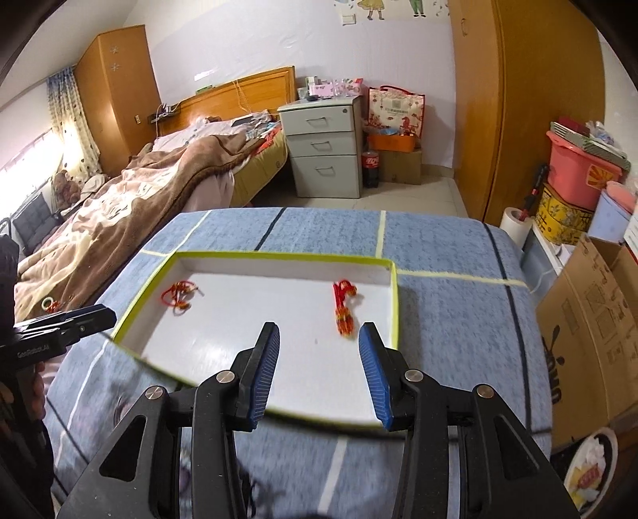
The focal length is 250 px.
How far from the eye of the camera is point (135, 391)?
18.2cm

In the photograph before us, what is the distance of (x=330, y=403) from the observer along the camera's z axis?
0.169m

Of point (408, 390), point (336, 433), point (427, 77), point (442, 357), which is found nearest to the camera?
point (408, 390)

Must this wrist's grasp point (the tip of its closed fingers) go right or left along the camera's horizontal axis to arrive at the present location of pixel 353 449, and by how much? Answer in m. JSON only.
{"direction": "right", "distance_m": 0.025}

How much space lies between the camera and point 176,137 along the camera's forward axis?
1515 millimetres

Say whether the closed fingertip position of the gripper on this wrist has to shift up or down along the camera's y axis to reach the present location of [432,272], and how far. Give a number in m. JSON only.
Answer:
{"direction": "up", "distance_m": 0.032}

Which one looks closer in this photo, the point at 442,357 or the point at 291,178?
the point at 442,357

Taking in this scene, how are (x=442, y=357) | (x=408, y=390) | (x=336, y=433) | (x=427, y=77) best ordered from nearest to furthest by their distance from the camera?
(x=408, y=390), (x=336, y=433), (x=442, y=357), (x=427, y=77)

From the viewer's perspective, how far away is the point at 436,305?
21.8cm

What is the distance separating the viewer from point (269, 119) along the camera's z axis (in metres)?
1.365

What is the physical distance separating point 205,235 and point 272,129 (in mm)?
1207

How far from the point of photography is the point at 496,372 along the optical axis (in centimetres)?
15.4

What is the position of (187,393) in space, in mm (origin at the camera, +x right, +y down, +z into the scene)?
(-47, 45, 71)

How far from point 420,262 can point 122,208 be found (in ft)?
3.721

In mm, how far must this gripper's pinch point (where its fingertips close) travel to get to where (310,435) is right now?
90

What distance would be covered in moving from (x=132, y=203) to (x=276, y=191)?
0.997m

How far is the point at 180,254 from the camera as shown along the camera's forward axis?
0.965 feet

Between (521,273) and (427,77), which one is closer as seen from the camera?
(521,273)

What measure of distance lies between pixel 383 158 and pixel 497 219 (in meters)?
0.804

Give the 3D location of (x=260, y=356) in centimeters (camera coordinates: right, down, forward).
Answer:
(-2.2, 3.4, 8.8)

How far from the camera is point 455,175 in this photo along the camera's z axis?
1.395 metres

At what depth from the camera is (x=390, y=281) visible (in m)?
0.240

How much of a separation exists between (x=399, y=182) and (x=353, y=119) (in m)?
0.571

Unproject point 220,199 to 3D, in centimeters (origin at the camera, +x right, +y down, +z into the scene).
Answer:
(-35.2, -25.0, 81.8)

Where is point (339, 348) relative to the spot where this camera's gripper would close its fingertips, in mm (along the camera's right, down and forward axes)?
(18, 32, 73)

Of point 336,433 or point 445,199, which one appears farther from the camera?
point 445,199

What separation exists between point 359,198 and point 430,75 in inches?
38.71
